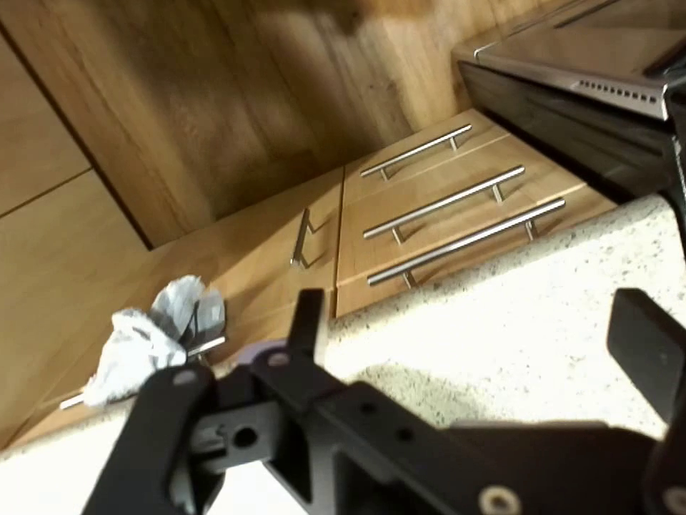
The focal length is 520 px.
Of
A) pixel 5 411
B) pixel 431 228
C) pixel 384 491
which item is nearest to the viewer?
pixel 384 491

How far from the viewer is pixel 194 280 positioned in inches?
25.50

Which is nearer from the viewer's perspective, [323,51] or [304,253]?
[304,253]

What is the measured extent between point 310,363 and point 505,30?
1.114 m

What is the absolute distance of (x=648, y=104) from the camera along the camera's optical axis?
387 millimetres

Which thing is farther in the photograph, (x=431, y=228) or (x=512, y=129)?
(x=512, y=129)

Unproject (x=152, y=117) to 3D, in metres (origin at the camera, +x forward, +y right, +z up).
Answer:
(1.230, -0.434, 0.320)

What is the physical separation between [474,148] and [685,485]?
2.719ft

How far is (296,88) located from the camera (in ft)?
3.947

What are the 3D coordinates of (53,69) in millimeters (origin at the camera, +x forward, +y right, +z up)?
(1188, -631, 412)

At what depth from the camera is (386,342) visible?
1.482 feet

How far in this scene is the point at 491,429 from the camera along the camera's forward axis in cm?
9.3

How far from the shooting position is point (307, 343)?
0.126 meters

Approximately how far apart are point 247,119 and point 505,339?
94.9 cm

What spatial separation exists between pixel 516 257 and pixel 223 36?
96.8cm

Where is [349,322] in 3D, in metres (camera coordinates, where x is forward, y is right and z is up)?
(0.457, 0.006, -0.057)

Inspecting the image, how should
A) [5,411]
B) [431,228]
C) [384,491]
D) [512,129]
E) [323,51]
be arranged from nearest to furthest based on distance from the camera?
[384,491] → [431,228] → [5,411] → [512,129] → [323,51]

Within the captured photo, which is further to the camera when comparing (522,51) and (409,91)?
(409,91)

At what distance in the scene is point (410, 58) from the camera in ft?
3.844

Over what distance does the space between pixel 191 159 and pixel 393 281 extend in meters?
0.877

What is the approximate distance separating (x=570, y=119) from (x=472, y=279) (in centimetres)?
27.1

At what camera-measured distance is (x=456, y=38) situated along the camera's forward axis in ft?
3.785

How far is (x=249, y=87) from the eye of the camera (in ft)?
3.955
